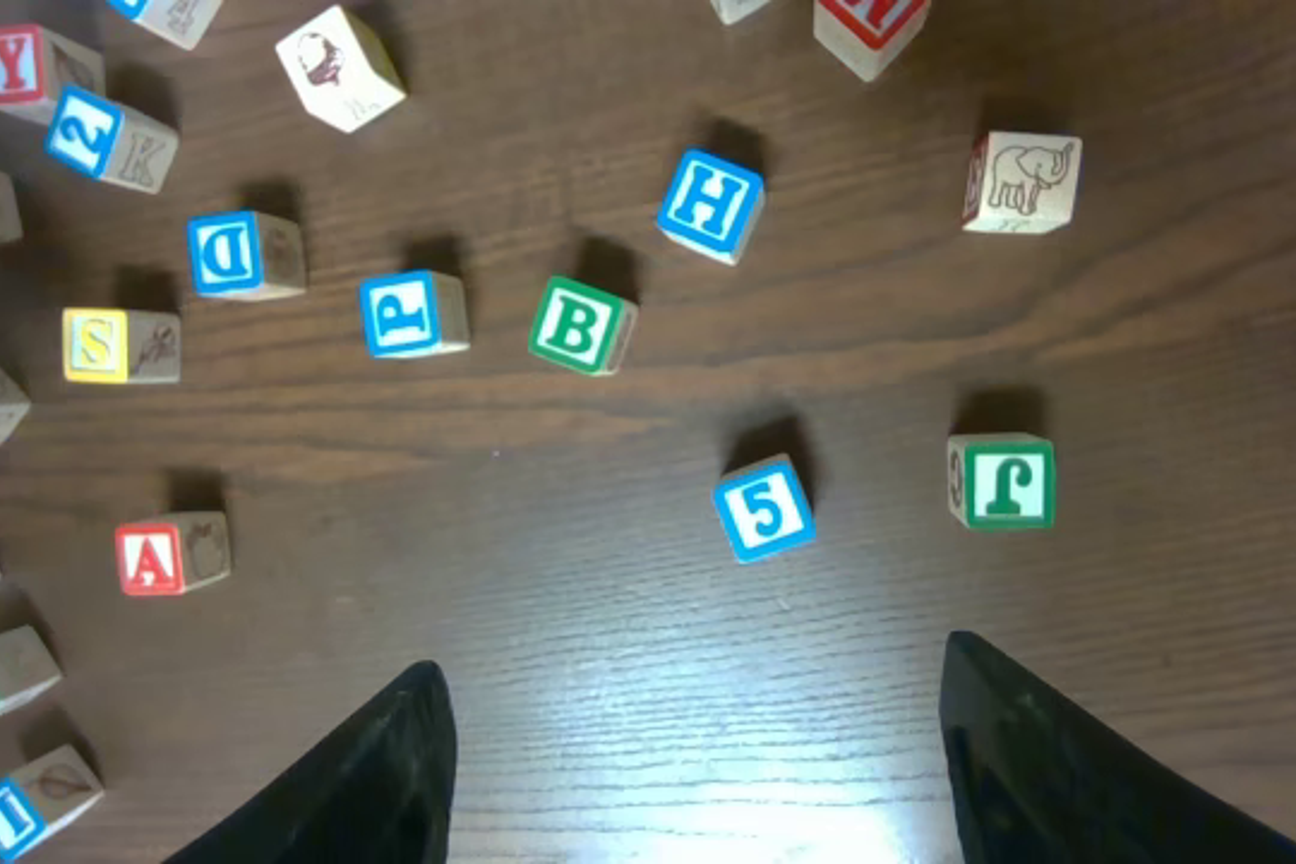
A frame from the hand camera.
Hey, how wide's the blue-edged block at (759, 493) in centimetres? Roughly 3.0 centimeters.
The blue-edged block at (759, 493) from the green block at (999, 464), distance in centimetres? Roughly 8.4 centimeters.
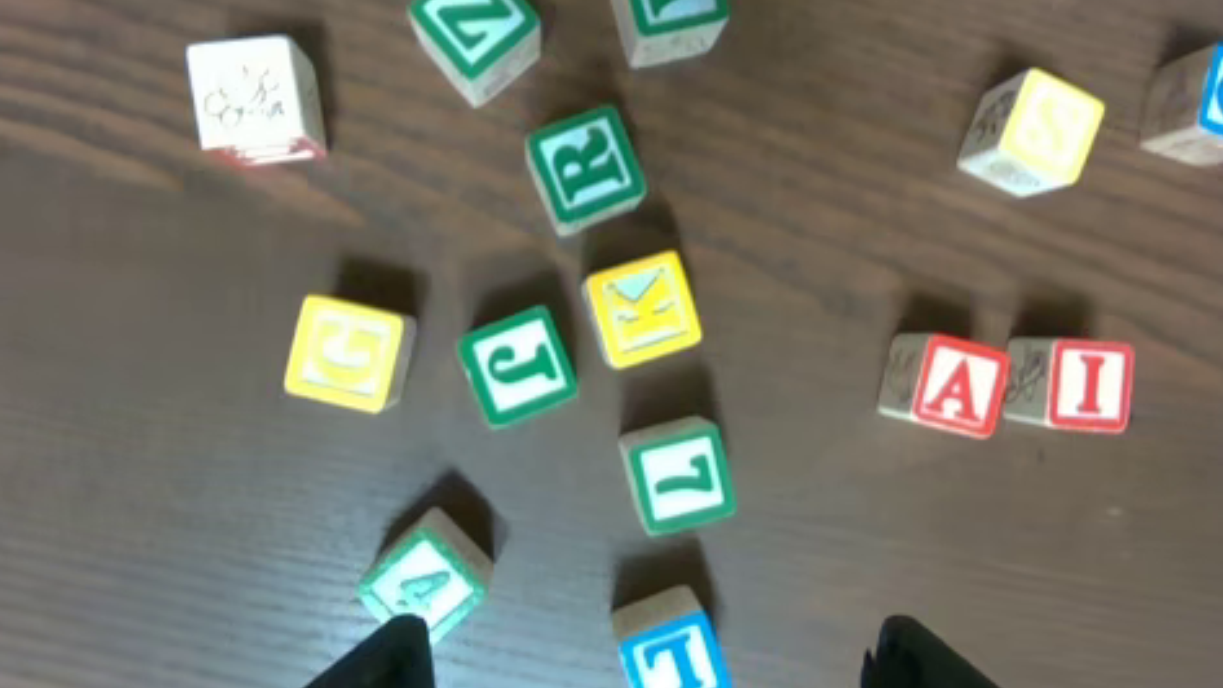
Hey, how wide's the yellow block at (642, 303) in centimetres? Roughly 3.1 centimeters.
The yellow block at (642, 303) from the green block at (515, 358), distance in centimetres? Roughly 4.2 centimeters.
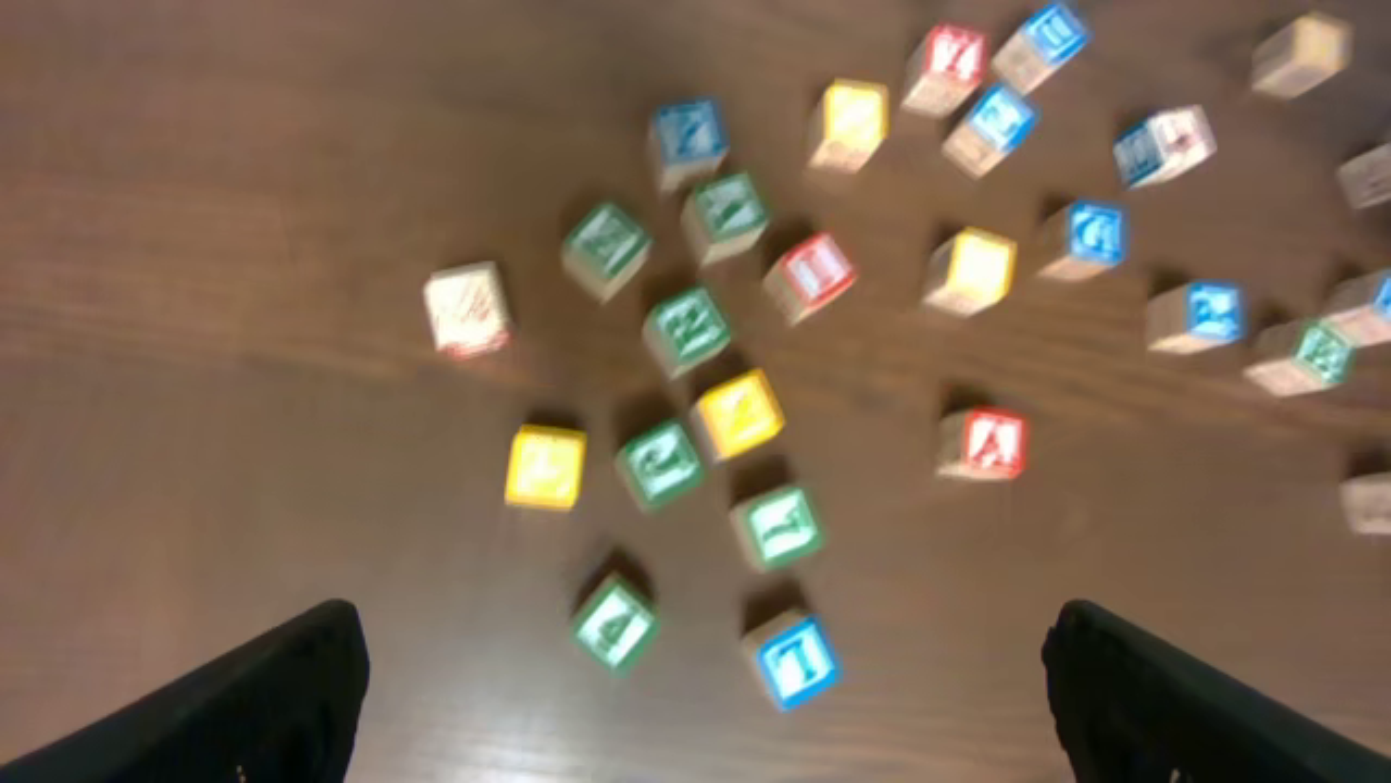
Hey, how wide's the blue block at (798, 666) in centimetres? Roughly 3.2 centimeters.
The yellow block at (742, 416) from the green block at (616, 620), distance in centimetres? Roughly 10.7 centimeters.
